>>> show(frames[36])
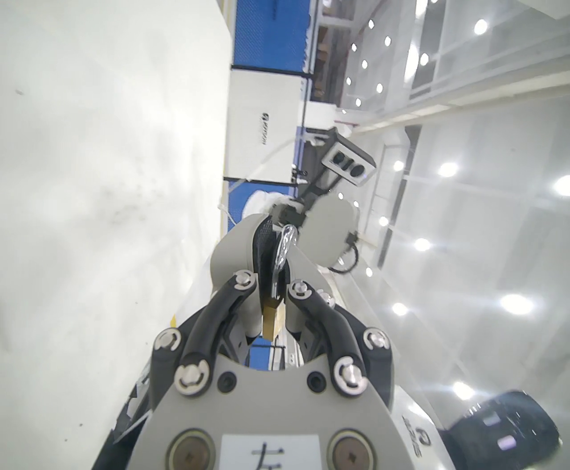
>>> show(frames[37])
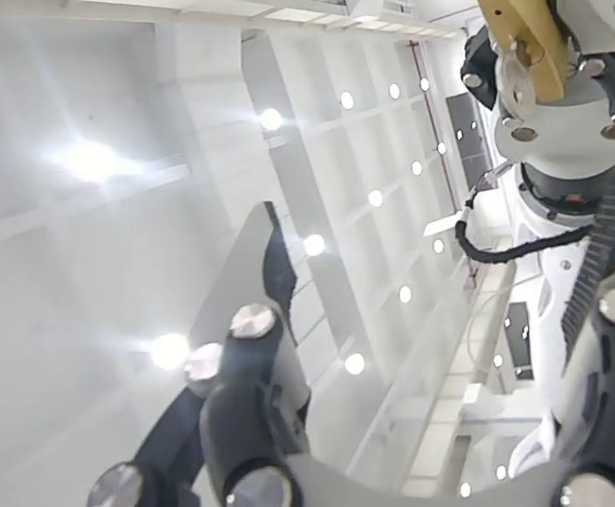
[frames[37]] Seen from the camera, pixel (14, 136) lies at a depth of 3.336 metres.
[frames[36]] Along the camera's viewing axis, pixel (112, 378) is 0.236 metres out.
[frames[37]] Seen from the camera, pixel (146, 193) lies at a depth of 3.904 metres.
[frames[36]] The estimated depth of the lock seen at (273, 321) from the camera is 0.116 metres.
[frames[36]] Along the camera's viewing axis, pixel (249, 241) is 0.110 metres out.
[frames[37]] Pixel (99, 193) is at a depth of 3.698 metres.
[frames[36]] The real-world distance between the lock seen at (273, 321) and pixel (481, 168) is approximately 4.884 metres.
